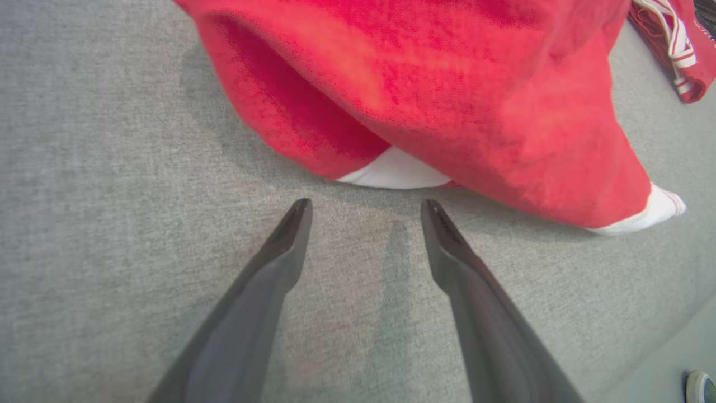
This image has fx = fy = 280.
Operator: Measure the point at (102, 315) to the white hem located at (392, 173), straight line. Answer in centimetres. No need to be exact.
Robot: approximately 11 centimetres
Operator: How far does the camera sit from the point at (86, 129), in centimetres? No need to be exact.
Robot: approximately 9 centimetres
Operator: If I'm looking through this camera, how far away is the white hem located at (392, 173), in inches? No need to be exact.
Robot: approximately 4 inches
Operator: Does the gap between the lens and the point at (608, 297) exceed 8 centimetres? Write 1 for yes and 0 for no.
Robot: 1
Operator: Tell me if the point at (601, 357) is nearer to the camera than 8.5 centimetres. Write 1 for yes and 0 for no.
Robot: 0
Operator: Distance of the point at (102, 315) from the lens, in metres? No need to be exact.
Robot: approximately 0.08 metres
